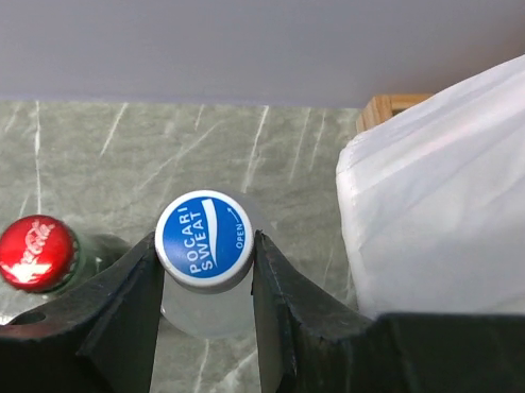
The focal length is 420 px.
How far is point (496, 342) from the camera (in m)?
0.032
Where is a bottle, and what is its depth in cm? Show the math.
Location: (43, 256)
Edge pixels: (49, 292), (69, 227)
Span in the image = √((69 - 49)² + (292 - 227)²) = 68 px
Real span ≈ 2.4 cm
Distance = focal length · real span / span in the image = 420 · 2.4 / 68 = 14.8 cm
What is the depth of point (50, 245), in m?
0.145
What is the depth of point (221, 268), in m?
0.122
